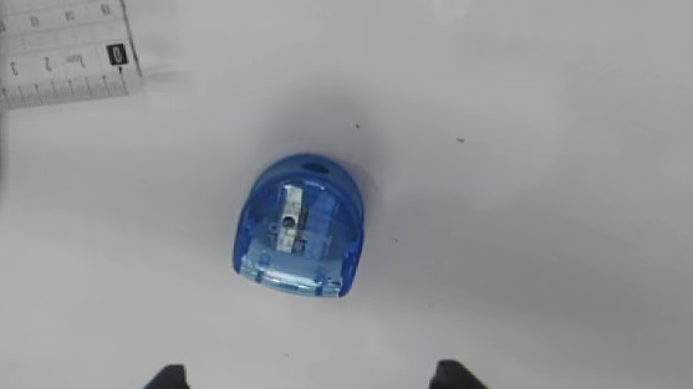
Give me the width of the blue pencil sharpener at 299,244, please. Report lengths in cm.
About 3 centimetres across.
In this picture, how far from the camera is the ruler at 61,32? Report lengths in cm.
That's 16 centimetres.
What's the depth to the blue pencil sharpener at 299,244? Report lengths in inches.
Looks like 7 inches.
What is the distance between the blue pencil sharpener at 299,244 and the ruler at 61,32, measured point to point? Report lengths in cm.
It's about 8 centimetres.
